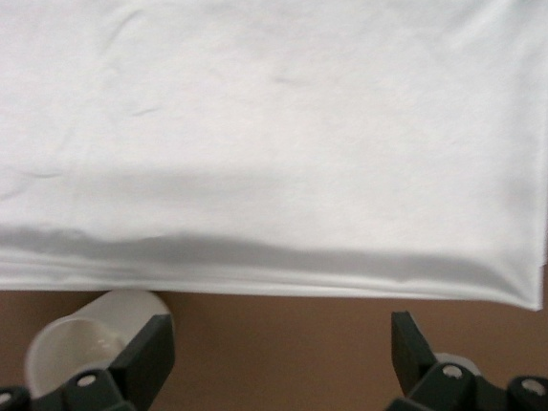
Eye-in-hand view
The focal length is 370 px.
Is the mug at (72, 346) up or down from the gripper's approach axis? down
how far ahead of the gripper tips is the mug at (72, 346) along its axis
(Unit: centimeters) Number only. 15.5
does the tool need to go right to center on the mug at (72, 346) no
